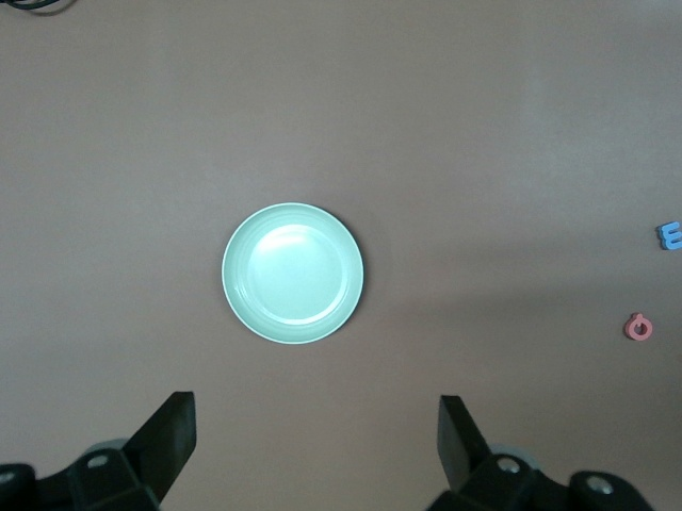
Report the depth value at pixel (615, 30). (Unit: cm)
55.7 cm.

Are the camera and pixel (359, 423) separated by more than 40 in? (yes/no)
No.

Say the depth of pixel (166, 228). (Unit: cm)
60.6 cm.

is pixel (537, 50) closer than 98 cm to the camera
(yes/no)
Yes.

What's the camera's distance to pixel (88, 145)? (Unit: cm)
60.0 cm.

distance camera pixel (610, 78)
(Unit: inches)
22.2 in.

